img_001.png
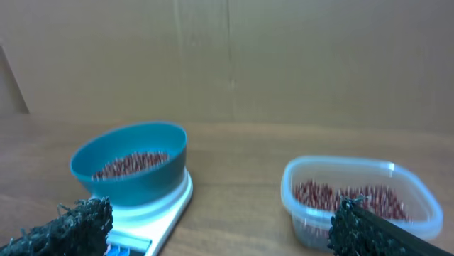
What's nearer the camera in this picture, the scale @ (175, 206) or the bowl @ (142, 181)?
The bowl is the nearer one.
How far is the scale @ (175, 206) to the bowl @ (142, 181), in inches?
Straight line: 3 in.
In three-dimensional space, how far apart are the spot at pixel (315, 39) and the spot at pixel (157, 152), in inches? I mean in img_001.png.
Best guess: 17 in.
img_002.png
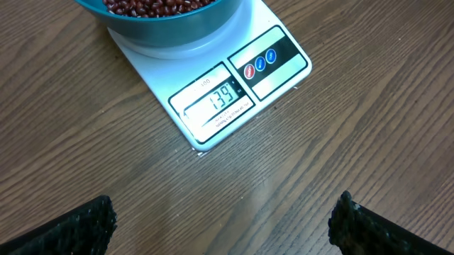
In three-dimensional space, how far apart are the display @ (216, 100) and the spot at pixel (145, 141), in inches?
3 in
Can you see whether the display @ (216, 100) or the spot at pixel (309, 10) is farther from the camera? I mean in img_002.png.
The spot at pixel (309, 10) sits farther back.
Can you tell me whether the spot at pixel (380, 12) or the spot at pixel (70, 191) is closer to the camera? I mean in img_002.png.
The spot at pixel (70, 191) is closer to the camera.
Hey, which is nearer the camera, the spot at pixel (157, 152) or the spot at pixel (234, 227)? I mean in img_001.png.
It looks like the spot at pixel (234, 227) is nearer.
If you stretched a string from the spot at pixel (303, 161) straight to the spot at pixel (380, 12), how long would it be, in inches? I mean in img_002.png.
approx 8 in
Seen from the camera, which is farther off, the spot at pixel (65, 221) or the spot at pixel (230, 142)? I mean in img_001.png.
The spot at pixel (230, 142) is further.
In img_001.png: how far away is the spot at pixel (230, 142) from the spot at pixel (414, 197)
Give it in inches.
Straight line: 14 in.
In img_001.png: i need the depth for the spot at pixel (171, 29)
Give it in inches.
Looks like 24 in.
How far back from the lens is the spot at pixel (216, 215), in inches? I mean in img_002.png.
Approximately 9 in.
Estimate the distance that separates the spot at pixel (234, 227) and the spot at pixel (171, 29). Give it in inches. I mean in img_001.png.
My estimate is 20 in.
